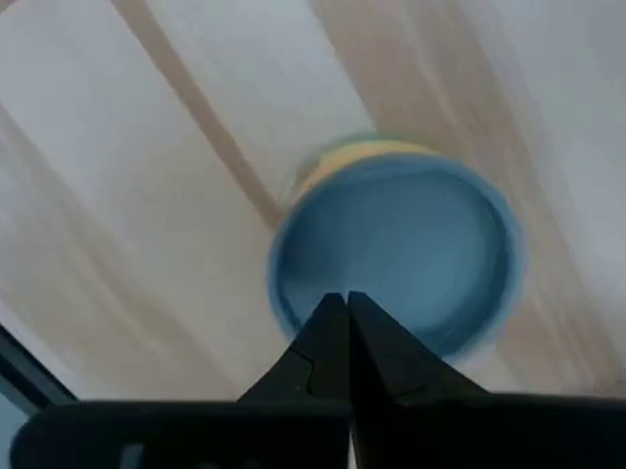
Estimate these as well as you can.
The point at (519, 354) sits 18.2 cm from the camera.
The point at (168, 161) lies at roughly 13.7 cm from the camera.
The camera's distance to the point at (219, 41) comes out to 12.4 cm.
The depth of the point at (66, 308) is 15.5 cm.
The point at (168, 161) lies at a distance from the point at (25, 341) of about 9.1 cm.
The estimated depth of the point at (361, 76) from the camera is 13.2 cm.
